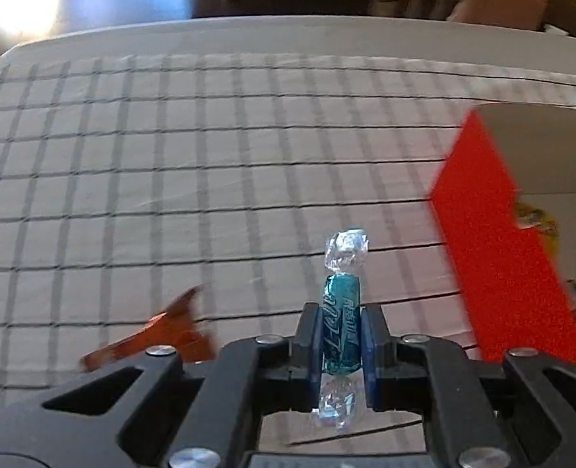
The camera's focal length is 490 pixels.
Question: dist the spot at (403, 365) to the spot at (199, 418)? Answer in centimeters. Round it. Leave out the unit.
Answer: 5

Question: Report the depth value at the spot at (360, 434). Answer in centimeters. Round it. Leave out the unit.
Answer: 31

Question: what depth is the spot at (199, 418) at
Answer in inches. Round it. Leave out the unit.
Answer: 3

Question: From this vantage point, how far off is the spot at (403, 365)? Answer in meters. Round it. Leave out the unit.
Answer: 0.10

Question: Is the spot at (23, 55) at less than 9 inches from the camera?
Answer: No.

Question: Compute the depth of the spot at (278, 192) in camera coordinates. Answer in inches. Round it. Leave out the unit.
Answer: 16

